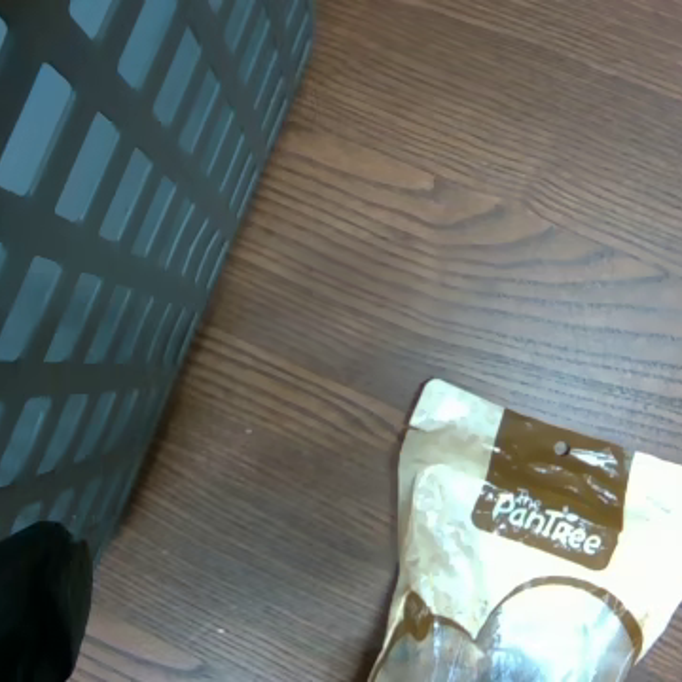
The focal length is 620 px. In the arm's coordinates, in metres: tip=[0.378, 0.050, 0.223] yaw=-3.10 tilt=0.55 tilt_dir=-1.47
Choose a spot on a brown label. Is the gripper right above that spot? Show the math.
Brown label: pixel (552, 501)
Where the gripper would land: (388, 449)
Gap right in the picture ≈ 0.080 m
Gap up in the picture ≈ -0.023 m
Picture right, in the arm's axes = (cos(yaw), sin(yaw)) = (cos(-3.10), sin(-3.10)) = (-0.999, -0.042)
Picture up, in the arm's axes = (-sin(yaw), cos(yaw)) = (0.042, -0.999)
Move = gap right × picture right + gap up × picture up = 0.080 × (-0.999, -0.042) + (-0.023) × (0.042, -0.999) = (-0.081, 0.020) m
Goal = tip + move = (0.378, 0.050) + (-0.081, 0.020) = (0.297, 0.070) m
Length of the move = √((-0.081)² + 0.020²) = 0.083 m
Lined up (within 0.02 m)? 0.083 ≥ 0.02, so no
